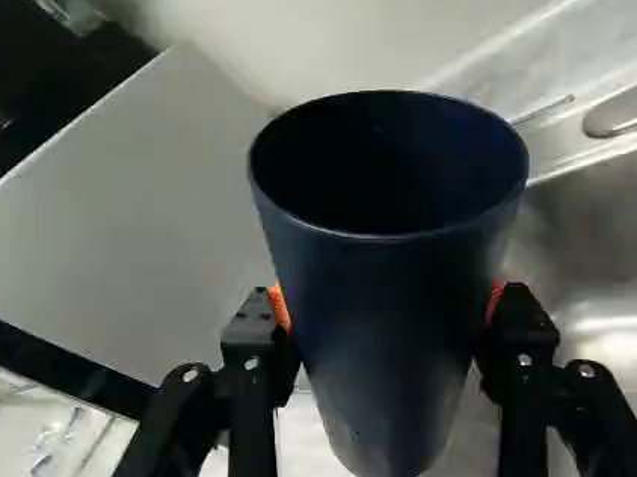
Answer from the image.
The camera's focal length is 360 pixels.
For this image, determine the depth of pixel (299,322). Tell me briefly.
11.2 centimeters, roughly.
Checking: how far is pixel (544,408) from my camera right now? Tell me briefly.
Roughly 10.3 centimeters.
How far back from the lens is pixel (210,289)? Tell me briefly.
Maybe 42.2 centimeters.
